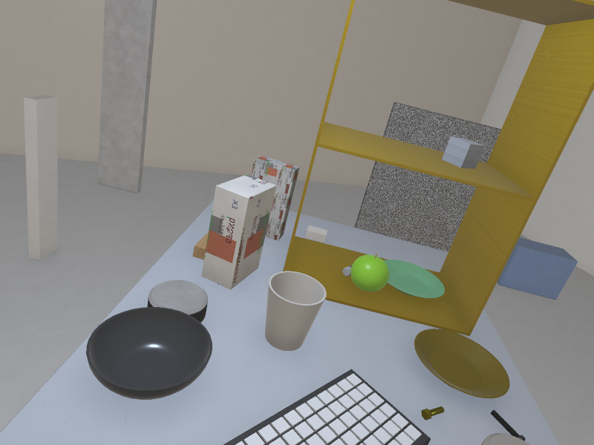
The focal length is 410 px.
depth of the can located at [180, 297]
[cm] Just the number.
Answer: 59.4
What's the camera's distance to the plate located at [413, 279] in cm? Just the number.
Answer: 87.5
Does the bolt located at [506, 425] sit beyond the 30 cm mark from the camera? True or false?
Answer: true
